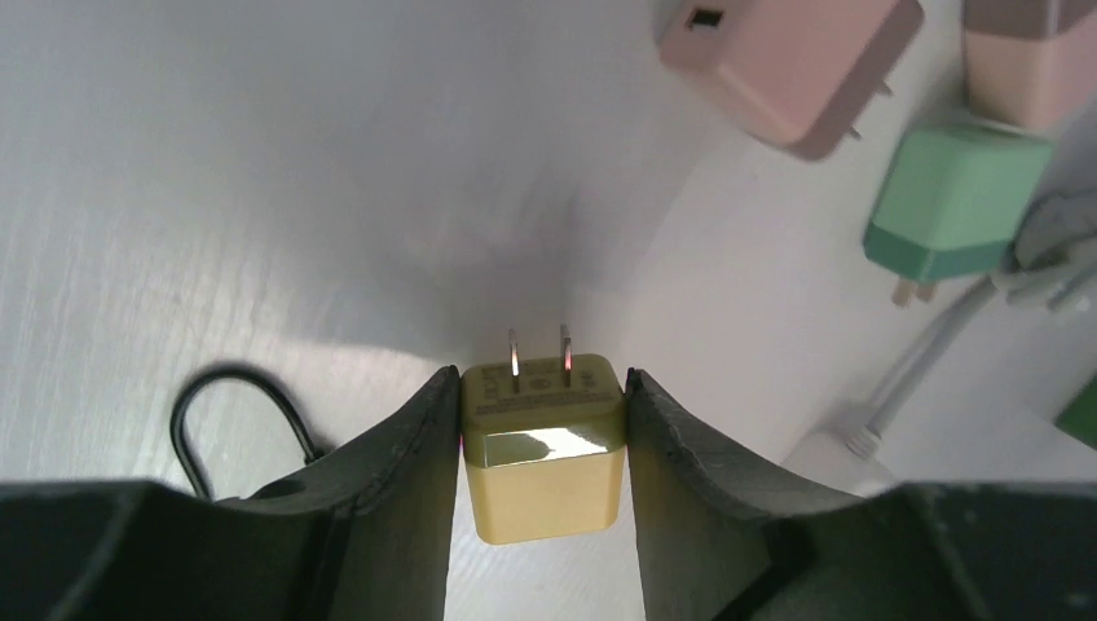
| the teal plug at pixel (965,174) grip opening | 2in |
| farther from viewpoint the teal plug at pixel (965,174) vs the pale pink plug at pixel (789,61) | The teal plug |
